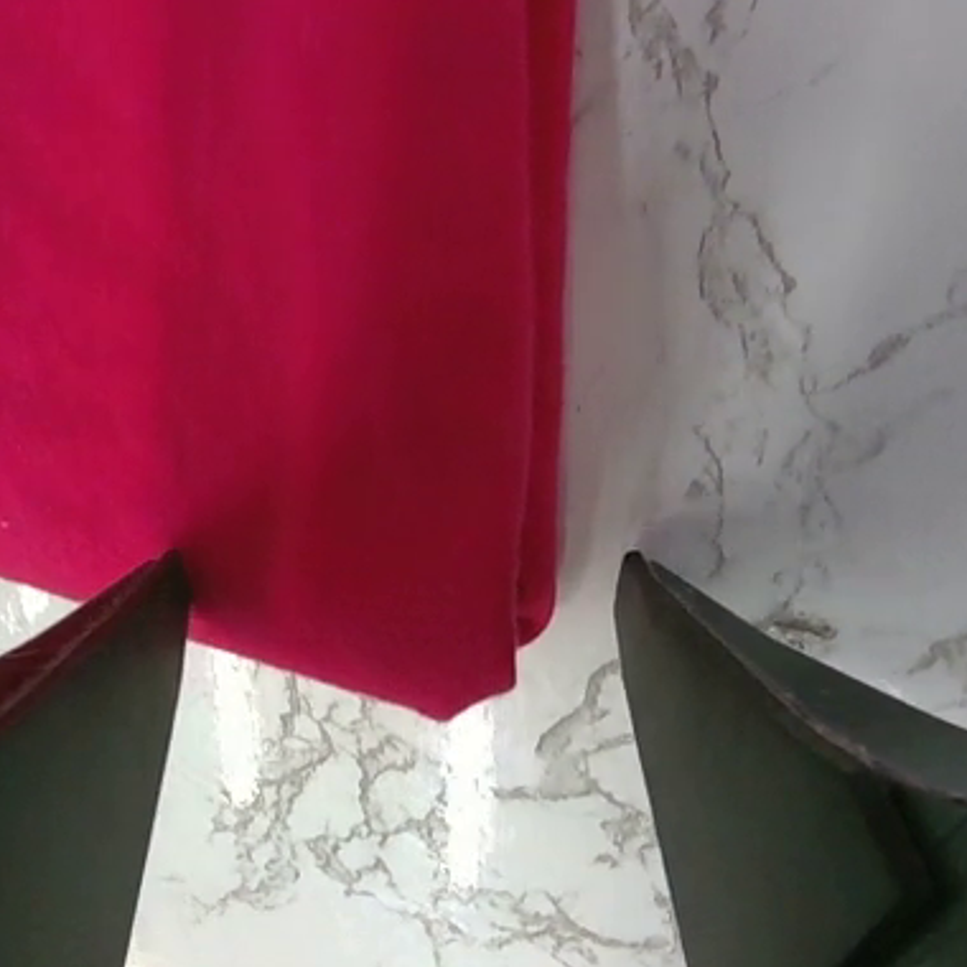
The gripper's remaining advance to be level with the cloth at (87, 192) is 3.8 centimeters.
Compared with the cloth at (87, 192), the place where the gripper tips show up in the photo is lower.
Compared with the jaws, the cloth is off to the left.
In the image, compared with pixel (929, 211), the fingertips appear lower.
